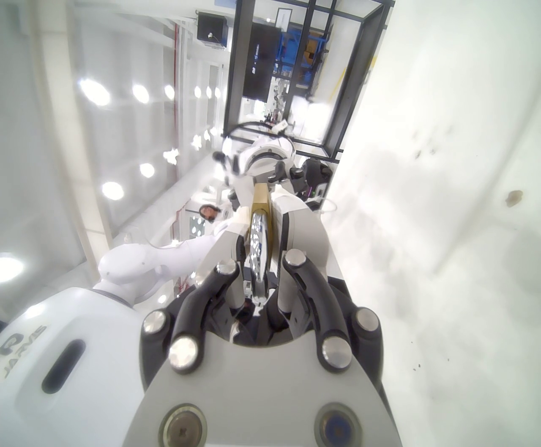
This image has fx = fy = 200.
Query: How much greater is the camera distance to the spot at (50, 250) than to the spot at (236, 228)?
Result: 2.87 m
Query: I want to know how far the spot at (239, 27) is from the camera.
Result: 1.04 m
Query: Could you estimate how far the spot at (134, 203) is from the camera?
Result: 4.31 m
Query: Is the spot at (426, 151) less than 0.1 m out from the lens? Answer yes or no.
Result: no
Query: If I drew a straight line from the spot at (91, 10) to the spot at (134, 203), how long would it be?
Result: 3.20 m
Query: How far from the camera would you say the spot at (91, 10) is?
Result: 2.52 m
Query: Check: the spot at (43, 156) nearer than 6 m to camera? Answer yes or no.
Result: yes
